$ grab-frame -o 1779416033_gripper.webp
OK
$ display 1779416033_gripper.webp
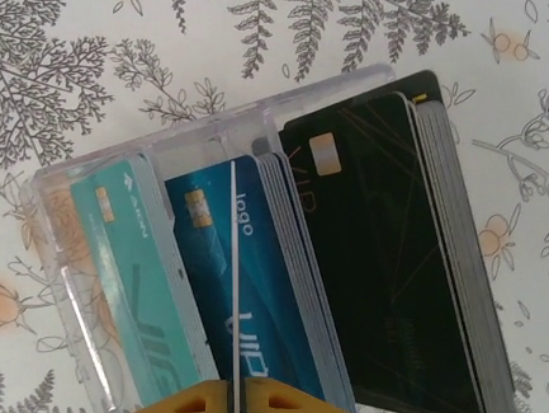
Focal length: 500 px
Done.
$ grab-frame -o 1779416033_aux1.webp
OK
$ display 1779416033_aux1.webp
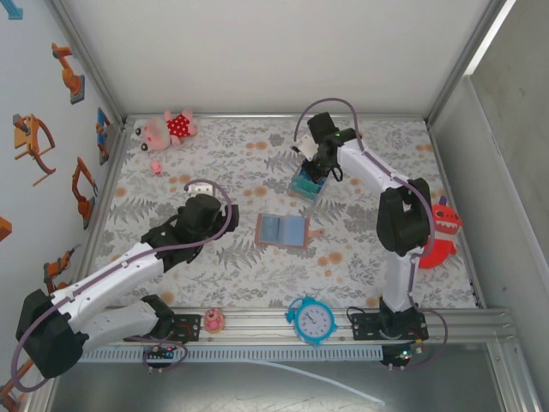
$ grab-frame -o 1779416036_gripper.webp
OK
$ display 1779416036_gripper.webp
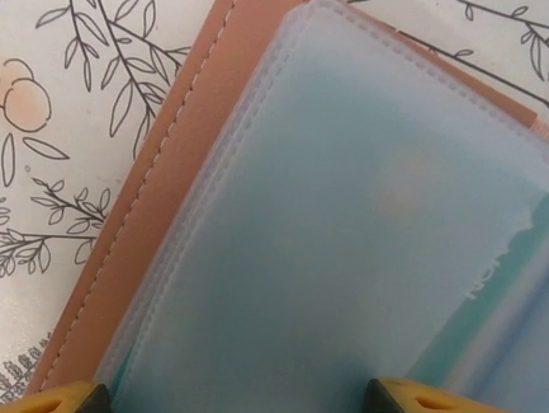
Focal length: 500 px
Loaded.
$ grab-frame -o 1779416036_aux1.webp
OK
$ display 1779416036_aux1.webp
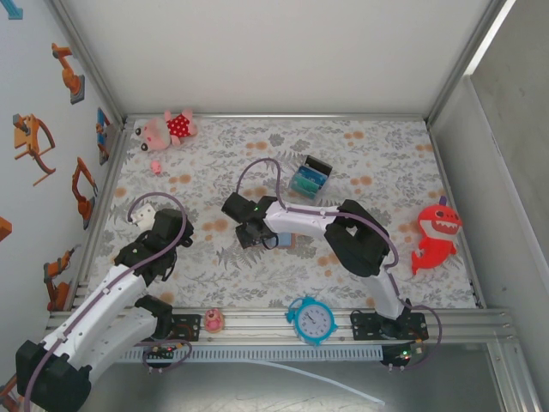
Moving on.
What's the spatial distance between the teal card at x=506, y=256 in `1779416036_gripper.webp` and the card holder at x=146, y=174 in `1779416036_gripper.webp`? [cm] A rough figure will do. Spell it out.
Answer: seven centimetres
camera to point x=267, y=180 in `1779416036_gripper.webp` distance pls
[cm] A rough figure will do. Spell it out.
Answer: eight centimetres
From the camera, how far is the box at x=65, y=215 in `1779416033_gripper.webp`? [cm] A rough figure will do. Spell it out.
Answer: eighteen centimetres
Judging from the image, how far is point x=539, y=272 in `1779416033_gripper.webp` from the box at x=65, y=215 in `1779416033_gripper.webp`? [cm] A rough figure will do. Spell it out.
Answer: nineteen centimetres
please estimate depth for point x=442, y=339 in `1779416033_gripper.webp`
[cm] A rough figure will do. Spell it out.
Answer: thirteen centimetres
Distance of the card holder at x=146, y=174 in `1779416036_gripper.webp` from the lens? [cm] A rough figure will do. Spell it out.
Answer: nine centimetres
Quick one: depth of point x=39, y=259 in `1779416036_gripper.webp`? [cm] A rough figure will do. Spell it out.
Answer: nine centimetres
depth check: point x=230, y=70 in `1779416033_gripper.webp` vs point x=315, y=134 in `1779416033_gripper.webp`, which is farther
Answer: point x=230, y=70 in `1779416033_gripper.webp`
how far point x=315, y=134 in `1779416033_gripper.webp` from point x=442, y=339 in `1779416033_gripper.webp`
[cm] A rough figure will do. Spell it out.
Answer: six centimetres
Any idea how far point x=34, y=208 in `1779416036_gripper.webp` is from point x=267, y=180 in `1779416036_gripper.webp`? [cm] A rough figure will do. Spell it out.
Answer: five centimetres
